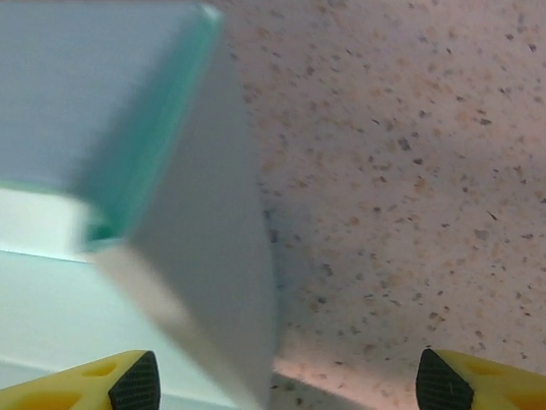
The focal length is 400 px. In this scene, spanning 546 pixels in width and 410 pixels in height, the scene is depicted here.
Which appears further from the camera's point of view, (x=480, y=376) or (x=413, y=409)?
(x=413, y=409)

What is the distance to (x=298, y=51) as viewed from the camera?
0.503ft

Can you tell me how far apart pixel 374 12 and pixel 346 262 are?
0.308 ft

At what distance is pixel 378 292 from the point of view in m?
0.134

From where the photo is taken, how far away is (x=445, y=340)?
0.128 m

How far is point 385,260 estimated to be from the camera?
0.444 feet

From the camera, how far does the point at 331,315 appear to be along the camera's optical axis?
13.5cm

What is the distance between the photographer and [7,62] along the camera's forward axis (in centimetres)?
5.3

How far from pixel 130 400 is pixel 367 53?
134mm

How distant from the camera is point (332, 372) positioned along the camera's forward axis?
132 mm

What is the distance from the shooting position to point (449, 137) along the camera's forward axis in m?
0.138

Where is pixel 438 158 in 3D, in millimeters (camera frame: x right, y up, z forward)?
(58, 16, 138)

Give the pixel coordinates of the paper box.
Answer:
(195, 270)

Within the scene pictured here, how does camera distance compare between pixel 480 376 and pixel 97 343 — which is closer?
pixel 480 376

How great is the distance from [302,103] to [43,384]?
4.63 inches

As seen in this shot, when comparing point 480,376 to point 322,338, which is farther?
point 322,338

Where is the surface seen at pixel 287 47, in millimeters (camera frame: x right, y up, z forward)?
(6, 60, 154)

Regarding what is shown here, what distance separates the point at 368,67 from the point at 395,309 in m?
0.087
